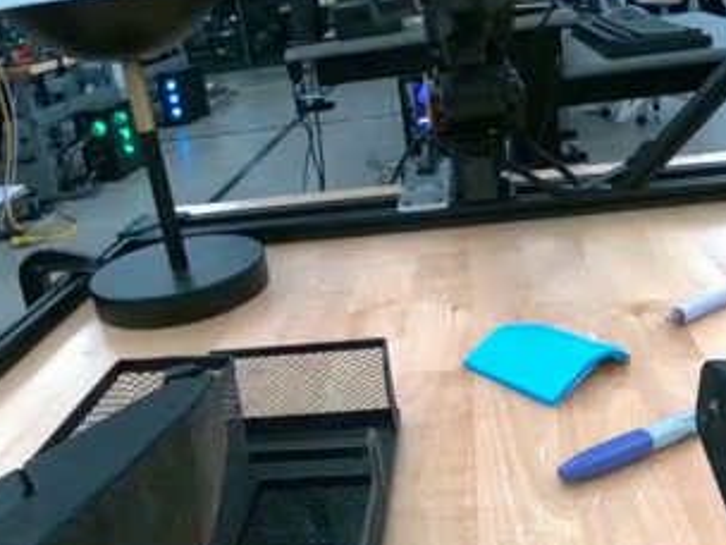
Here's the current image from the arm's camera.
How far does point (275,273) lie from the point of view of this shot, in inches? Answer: 27.9 inches
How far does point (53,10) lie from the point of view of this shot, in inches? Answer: 21.2 inches
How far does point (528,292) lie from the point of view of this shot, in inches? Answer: 23.4 inches
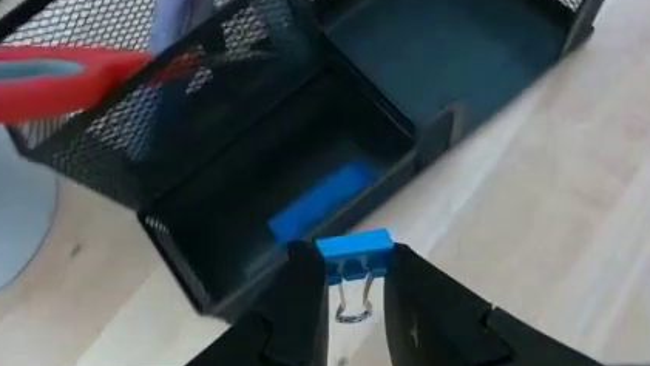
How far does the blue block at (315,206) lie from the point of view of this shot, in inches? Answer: 8.6 inches
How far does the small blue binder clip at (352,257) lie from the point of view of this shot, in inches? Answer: 3.8 inches
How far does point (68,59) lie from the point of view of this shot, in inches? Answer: 5.4 inches
